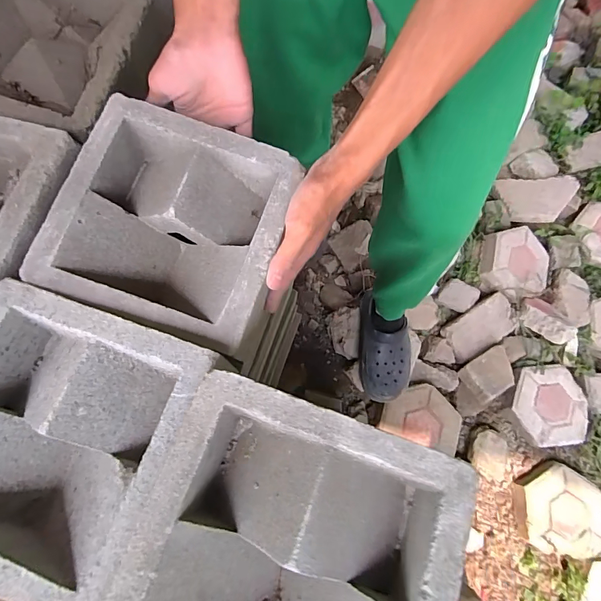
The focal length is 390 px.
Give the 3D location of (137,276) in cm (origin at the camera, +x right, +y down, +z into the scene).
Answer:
(-16.0, -2.3, 38.4)

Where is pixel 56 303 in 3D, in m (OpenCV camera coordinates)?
(-0.200, 0.002, 0.322)

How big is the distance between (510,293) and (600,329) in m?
0.27

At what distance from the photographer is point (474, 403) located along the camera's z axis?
96.1cm

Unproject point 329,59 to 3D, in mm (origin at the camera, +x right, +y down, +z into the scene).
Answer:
(40, -331, 538)

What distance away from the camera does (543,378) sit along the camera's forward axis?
1.00 m

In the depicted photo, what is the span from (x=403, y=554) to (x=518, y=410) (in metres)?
0.83

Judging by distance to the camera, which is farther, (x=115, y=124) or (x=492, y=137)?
(x=492, y=137)

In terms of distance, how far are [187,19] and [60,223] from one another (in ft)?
0.70

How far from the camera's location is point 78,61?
0.44m

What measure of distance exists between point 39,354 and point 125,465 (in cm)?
14.9

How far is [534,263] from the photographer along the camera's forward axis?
3.530 feet

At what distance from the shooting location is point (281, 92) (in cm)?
55.4

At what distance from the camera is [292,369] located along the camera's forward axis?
972 millimetres

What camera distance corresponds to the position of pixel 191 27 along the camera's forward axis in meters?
0.35

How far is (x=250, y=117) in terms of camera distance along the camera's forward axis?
0.42 m

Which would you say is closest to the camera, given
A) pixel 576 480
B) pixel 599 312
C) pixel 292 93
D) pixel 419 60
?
pixel 419 60

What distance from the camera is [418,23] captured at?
0.974ft

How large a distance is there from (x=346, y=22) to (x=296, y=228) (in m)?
0.32

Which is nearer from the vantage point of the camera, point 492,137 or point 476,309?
point 492,137

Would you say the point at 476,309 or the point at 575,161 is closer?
the point at 476,309

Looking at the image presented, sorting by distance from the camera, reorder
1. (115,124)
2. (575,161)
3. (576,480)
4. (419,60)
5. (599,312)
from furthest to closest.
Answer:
1. (575,161)
2. (599,312)
3. (576,480)
4. (115,124)
5. (419,60)

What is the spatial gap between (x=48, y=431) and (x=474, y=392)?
0.93m
